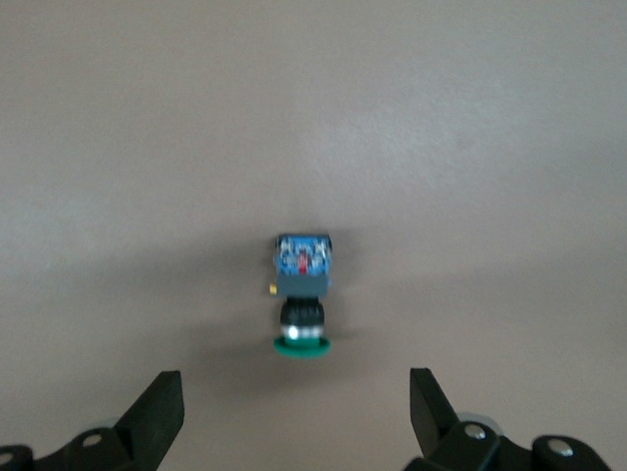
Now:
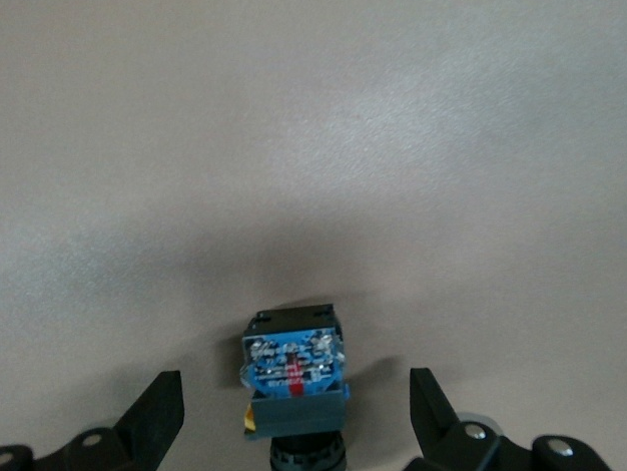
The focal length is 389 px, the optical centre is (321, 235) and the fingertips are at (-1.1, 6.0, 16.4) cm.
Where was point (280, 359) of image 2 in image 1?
[296, 252]
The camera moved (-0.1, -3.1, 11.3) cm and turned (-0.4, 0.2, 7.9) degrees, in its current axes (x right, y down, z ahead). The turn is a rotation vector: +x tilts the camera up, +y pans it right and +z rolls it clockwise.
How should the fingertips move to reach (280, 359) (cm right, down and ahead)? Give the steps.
Same point in image 1: (296, 252)
Lens distortion: small
Corrected for the turn = (296, 252) rotated by (0.4, -0.2, -7.9) degrees = (297, 253)
Disparity in y = 253 - 359 = -106 px
Pixels from centre = 253 - 235 = 18 px
Depth = (focal length * move down - pixels from centre * move ahead) / disparity = (389 * (-3.1) - 18 * 11.3) / (-106) = (-1205.9 - 203.4) / (-106) = -1409.3 / (-106) = 13.3 cm
Right of the camera = (x - centre x) * depth / focal length = (280 - 321) * 13.3 / 389 = -1.4 cm
Down from the camera = (y - centre y) * depth / focal length = (359 - 235) * 13.3 / 389 = 4.2 cm
From the fingertips = (right, down, depth) - fingertips = (-1.4, 4.2, 13.3) - (-1.1, 6.0, 16.4) = (-0.3, -1.8, -3.1) cm
Between the fingers? no
